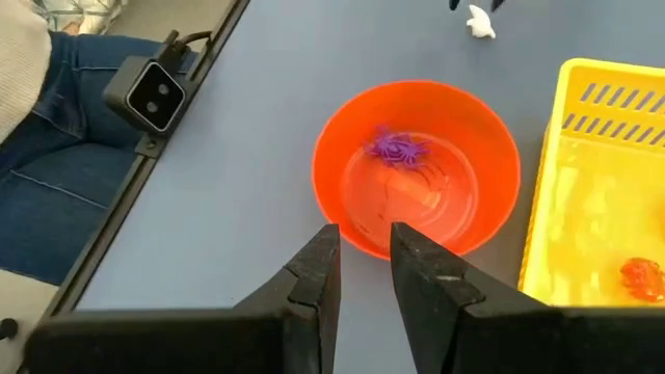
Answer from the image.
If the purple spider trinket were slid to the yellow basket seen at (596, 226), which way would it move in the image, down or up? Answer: down
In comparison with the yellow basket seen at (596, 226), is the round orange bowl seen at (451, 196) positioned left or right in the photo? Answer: left
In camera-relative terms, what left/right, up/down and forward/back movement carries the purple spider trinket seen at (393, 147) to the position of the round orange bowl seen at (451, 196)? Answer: right by 36 millimeters; down by 35 millimeters; back by 16 millimeters
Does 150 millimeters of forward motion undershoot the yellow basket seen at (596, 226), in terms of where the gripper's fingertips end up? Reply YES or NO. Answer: NO
